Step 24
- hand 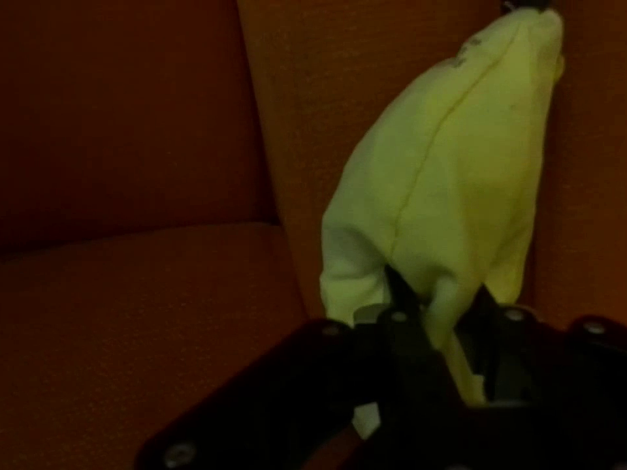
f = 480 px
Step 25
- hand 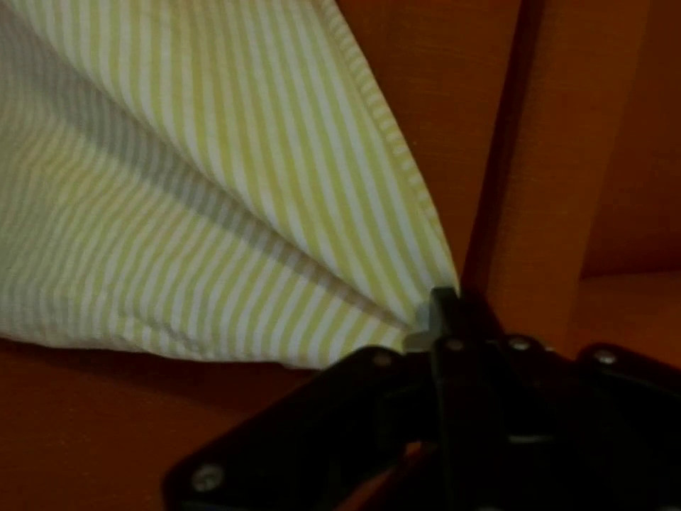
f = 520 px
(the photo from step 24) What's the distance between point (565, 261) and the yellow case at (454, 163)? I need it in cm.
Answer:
11.2 centimeters
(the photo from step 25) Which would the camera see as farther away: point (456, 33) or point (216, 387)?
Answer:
point (216, 387)
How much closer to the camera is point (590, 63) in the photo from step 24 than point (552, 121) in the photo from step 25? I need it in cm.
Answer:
12.7 centimeters
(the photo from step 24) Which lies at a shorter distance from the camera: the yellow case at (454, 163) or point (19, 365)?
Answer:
the yellow case at (454, 163)
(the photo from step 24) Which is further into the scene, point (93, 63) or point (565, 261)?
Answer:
point (93, 63)
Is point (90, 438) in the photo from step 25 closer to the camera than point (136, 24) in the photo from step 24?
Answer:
yes
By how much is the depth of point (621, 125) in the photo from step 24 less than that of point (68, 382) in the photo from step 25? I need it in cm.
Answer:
10.8 centimeters
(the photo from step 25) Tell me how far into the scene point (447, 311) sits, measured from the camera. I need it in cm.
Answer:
14.8 centimeters
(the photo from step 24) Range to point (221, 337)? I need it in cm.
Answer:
25.5 centimeters
